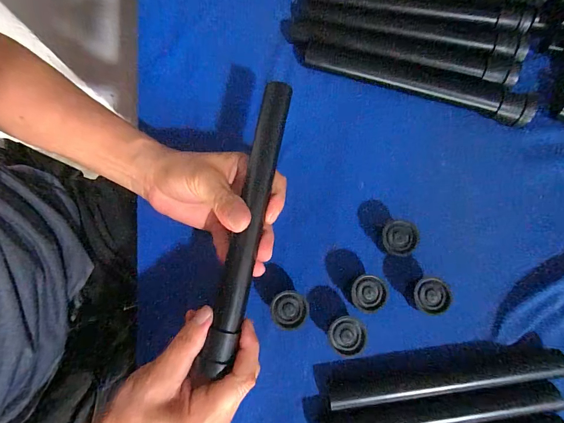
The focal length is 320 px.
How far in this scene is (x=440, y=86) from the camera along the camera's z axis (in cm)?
35.3

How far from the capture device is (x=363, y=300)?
29.6 cm

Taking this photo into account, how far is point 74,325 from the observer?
0.380 meters

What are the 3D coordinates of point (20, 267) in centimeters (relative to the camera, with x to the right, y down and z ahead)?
(-24.3, 5.2, 30.1)

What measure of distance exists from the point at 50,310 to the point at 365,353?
0.314 m

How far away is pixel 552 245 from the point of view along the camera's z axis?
0.330 m

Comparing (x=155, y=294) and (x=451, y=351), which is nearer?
(x=451, y=351)

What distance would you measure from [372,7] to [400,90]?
0.098m

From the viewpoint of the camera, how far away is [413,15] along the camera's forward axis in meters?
0.364

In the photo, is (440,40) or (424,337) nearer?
(424,337)

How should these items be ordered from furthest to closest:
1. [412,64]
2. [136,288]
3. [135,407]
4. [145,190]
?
[136,288], [412,64], [145,190], [135,407]

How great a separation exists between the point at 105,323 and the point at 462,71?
1.664ft

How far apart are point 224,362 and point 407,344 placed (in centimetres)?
18.6

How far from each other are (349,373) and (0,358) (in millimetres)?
313

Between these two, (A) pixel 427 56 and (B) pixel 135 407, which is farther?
(A) pixel 427 56

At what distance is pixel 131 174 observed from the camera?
306 mm

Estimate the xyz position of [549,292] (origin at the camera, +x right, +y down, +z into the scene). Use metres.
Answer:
(0.261, 0.079, 0.314)

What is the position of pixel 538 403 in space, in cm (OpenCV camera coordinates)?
(23.0, 17.1, 28.9)

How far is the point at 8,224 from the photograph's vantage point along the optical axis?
0.992 ft

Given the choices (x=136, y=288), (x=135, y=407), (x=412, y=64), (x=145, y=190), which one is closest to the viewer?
(x=135, y=407)

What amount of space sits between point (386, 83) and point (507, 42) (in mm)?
136

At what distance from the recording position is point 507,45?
35.3cm

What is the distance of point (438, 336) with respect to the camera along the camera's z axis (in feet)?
1.046
